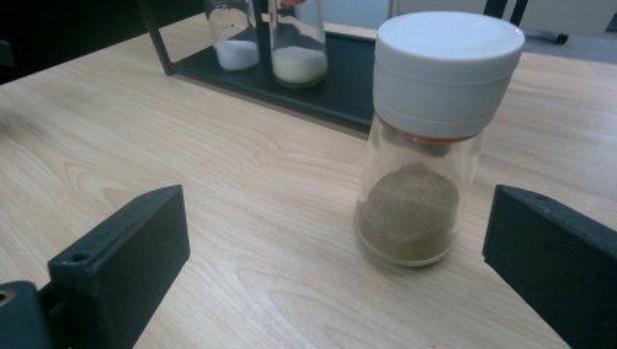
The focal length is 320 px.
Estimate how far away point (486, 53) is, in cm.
10.9
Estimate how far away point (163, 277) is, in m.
0.08
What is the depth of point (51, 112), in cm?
39.2
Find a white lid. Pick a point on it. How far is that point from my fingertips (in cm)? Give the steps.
Where the fingertips would meet: at (333, 193), depth ~ 11.2 cm
White lid: at (446, 53), depth ~ 11.2 cm
Ahead = object depth - fingertip depth = 11.2 - 11.2 = 0.0 cm
Right of the fingertips ~ 4.0 cm
Down from the fingertips ~ -5.0 cm
Total distance = sqrt(ahead**2 + right**2 + down**2) = sqrt(0.0**2 + 4.0**2 + (-5.0)**2) = 6.4 cm
